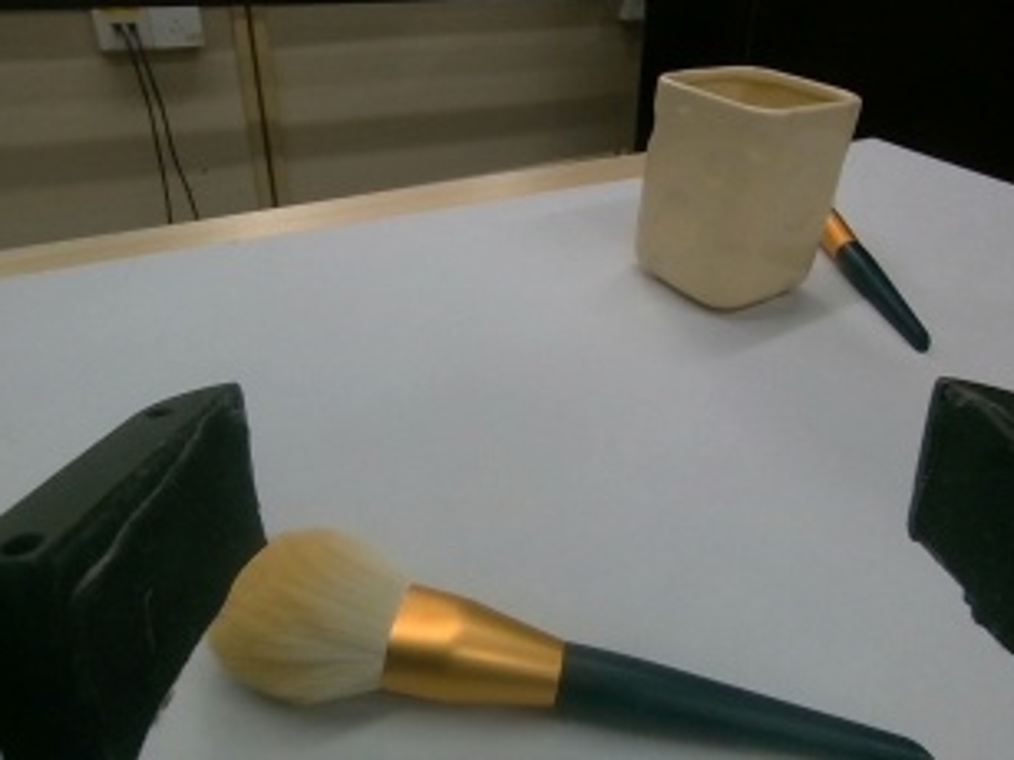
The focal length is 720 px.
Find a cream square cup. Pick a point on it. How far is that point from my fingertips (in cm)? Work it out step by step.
Where the fingertips would meet: pixel (573, 412), depth: about 11.4 cm
Cream square cup: pixel (751, 123), depth: about 32.6 cm
Ahead = object depth - fingertip depth = 32.6 - 11.4 = 21.2 cm
Right of the fingertips: about 9.9 cm
Down from the fingertips: about -11.7 cm
Straight-line distance = sqrt(ahead^2 + right^2 + down^2) = sqrt(21.2^2 + 9.9^2 + (-11.7)^2) = 26.2 cm
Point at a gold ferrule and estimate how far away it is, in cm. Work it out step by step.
Location: (470, 655)
Edge pixels: (390, 634), (559, 677)
Size in the image = sqrt((559 - 390)^2 + (677 - 634)^2) = 174 px
Actual size: about 4.7 cm
Distance = focal length * actual size / size in the image = 720 * 4.7 / 174 = 19.4 cm
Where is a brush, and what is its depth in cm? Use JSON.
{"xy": [328, 632], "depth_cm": 18.5}
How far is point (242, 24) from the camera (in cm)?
133.5
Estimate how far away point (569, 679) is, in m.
0.190
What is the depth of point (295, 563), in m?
0.193
